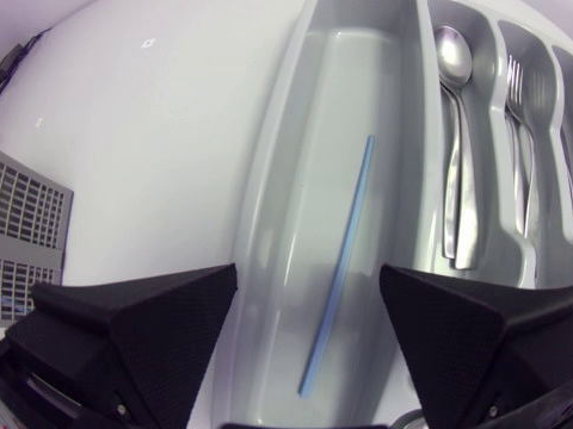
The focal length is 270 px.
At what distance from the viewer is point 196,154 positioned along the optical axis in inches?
7.82

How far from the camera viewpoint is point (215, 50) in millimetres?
229

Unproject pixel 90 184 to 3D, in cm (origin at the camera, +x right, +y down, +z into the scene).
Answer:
(-19.4, -2.7, 21.5)

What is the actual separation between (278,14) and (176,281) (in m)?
0.279

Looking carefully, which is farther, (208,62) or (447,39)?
(208,62)

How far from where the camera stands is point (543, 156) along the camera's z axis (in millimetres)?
138

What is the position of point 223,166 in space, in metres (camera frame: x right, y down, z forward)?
(-0.046, -0.035, 0.192)

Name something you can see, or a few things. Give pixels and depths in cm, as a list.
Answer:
- spoon (453, 156): 15.8 cm
- fork (519, 119): 15.5 cm

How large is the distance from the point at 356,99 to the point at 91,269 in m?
0.264

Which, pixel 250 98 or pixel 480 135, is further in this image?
pixel 250 98

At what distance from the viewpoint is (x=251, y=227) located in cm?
12.6

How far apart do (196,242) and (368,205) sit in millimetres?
118

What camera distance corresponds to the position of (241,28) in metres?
0.233

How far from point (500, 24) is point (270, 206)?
240mm

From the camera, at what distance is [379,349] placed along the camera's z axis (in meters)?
0.132

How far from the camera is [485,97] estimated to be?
0.486ft

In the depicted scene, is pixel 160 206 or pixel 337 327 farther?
pixel 160 206

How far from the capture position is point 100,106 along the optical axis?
242 mm
